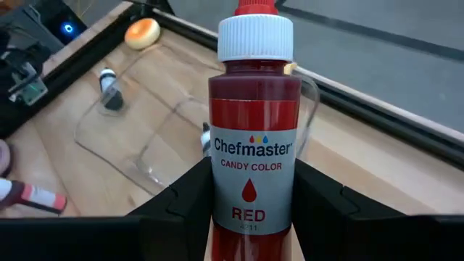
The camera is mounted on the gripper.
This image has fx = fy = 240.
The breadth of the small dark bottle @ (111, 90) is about 3.3 centimetres.
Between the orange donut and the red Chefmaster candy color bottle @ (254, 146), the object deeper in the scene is the orange donut.
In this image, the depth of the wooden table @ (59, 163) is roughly 42.0 centimetres.
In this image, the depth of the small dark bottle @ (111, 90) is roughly 43.4 centimetres.
